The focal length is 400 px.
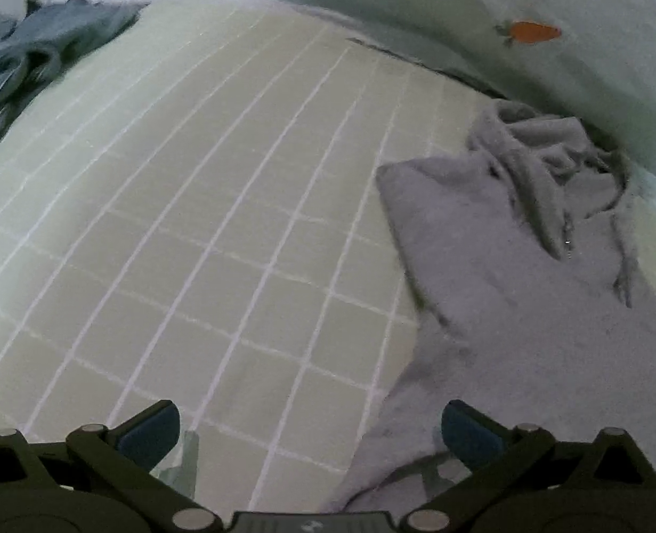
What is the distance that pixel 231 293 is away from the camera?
209 millimetres

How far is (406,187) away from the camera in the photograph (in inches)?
10.99

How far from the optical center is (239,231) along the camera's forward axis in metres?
0.23

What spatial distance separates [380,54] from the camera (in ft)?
1.39

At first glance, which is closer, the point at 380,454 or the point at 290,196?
the point at 380,454

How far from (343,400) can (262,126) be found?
217 mm

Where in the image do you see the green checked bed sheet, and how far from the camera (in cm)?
(204, 221), 23.3 cm

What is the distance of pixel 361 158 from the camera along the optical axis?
0.976 feet

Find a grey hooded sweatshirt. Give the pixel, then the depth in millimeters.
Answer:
(535, 306), 243 millimeters

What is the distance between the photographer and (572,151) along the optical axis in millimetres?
340

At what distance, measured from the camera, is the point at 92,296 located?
18.9 centimetres

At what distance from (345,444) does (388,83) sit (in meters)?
0.35

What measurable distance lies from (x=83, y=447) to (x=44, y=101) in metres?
0.35

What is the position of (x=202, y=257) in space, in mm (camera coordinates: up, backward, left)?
(6, -218, 71)

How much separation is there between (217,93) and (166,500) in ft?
1.07

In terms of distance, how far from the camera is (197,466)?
156 millimetres

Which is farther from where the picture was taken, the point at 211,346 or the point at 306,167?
the point at 306,167

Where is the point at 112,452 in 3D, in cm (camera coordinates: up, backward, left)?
(-4.2, -7.5, 5.0)

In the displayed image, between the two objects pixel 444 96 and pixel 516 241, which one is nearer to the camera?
pixel 516 241
